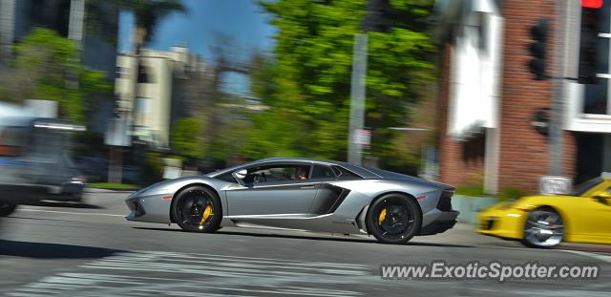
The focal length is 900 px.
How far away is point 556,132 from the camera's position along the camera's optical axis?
16375 millimetres

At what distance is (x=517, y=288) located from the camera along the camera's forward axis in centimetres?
803

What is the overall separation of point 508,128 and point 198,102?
47395 mm

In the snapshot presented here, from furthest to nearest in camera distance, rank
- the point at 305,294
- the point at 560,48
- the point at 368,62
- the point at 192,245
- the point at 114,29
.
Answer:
the point at 114,29, the point at 368,62, the point at 560,48, the point at 192,245, the point at 305,294

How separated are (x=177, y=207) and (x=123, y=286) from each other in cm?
571

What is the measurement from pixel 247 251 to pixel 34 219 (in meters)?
5.51

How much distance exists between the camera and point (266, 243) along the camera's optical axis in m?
11.7

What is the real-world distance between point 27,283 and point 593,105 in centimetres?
1723

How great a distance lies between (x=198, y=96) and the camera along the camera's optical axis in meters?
68.0

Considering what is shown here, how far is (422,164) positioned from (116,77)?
26324mm

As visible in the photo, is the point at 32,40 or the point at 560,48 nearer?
the point at 560,48

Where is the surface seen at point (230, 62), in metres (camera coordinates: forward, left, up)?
(57.06, 4.77, 5.47)

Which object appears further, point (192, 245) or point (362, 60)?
point (362, 60)

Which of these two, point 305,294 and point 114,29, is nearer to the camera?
point 305,294

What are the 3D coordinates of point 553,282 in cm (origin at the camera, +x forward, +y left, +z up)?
(866, -239, -129)

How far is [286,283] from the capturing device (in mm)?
7816

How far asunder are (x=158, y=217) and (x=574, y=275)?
19.9 feet

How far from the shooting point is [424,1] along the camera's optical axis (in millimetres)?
34875

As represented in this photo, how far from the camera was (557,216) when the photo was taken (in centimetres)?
1341

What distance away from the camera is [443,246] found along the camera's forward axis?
12883 mm

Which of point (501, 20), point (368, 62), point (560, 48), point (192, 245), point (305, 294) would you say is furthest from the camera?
point (368, 62)

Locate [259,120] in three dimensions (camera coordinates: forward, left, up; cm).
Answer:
(4328, 224, 134)

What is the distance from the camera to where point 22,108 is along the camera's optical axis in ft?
28.2
